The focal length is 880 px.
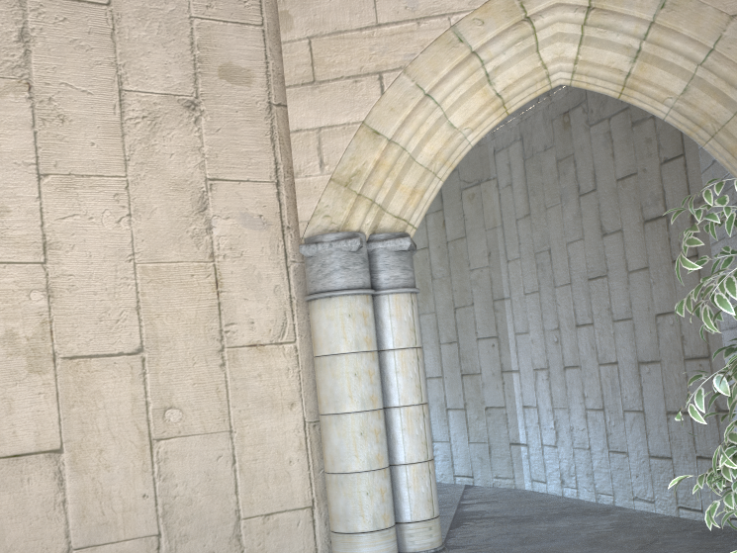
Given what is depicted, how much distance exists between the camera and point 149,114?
3421 mm

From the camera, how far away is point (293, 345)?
361 centimetres

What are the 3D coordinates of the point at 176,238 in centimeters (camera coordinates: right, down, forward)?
(-75, -15, 340)

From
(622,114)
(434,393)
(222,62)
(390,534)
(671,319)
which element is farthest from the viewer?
(434,393)

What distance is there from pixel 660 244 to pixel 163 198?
397 centimetres

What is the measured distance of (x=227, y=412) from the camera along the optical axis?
11.2ft

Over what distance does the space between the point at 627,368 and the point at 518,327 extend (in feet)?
5.23

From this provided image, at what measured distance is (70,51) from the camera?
3.29 metres

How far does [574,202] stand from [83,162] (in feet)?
15.6

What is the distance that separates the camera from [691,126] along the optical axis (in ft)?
11.7

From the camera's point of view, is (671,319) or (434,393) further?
(434,393)

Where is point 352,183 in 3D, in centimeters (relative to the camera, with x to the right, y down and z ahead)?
(-6, -37, 354)

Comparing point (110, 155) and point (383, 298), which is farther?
point (383, 298)

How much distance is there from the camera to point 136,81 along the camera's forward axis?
3.41 metres

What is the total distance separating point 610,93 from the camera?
364 centimetres

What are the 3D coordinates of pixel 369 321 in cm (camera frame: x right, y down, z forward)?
(0, 18, 349)

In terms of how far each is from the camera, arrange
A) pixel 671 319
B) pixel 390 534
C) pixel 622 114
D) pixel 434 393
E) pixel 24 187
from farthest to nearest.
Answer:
pixel 434 393 → pixel 622 114 → pixel 671 319 → pixel 390 534 → pixel 24 187

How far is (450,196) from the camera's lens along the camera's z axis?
8.92 metres

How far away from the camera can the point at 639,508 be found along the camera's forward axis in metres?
6.52

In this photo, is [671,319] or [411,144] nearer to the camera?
[411,144]

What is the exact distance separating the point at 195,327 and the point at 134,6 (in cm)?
128

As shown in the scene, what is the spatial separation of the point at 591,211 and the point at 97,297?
15.3ft

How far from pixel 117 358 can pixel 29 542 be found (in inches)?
28.0
